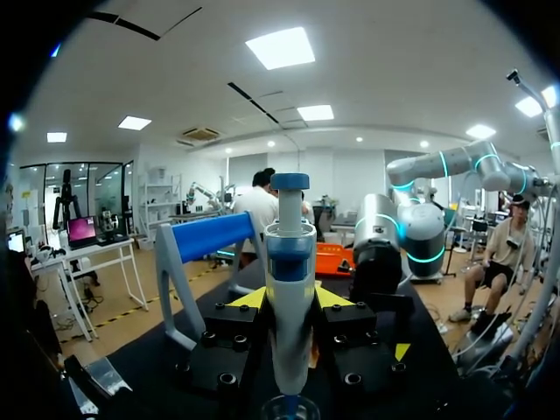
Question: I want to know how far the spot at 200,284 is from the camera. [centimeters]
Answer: 204.8 cm.

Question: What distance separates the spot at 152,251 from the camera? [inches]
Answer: It's roughly 121.9 in from the lens.

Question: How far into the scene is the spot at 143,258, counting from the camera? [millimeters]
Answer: Depth: 2659 mm.

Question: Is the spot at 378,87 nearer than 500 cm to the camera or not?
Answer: Yes.

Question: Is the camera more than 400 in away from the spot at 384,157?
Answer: No.

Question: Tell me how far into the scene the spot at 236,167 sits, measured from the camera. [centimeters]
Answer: It's 611.0 cm away.

